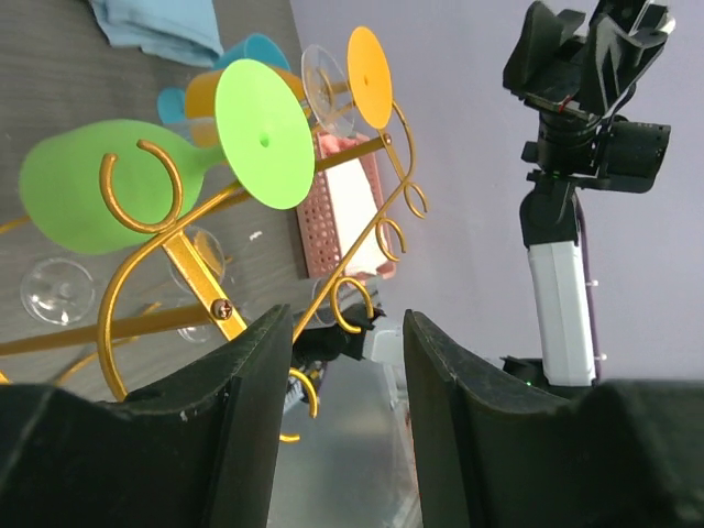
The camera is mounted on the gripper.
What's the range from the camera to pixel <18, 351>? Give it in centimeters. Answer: About 28.3cm.
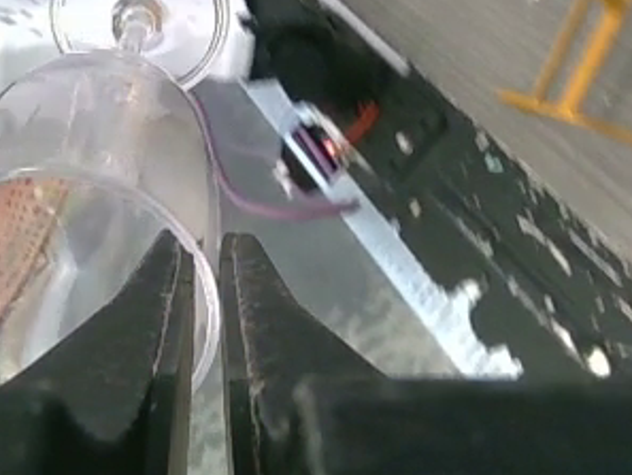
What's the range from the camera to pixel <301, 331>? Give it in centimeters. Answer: About 9.7cm.
